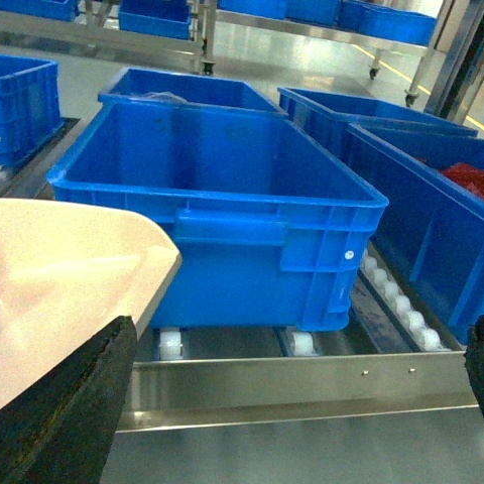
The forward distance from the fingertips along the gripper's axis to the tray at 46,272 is 0.15m.
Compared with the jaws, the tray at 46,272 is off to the left.
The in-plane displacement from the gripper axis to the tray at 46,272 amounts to 0.15m to the left and 0.08m down.
